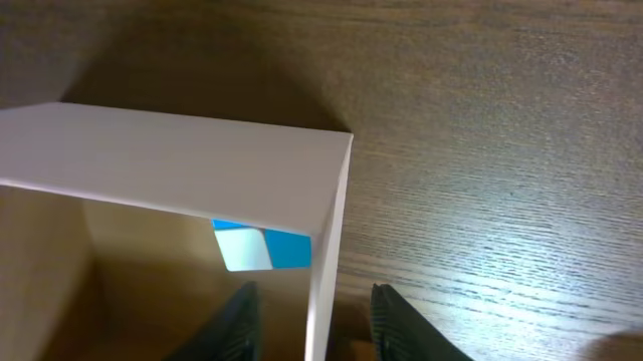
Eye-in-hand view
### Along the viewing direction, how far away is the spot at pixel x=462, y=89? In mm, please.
about 161 millimeters

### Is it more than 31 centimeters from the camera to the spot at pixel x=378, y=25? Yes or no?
no

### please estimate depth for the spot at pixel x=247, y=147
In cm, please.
about 14.1 centimeters

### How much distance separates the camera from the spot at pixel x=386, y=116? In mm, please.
about 173 millimeters

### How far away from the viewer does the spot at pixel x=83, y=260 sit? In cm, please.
about 24.3 centimeters

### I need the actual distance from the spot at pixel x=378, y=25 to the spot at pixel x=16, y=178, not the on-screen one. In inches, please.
about 6.0 inches

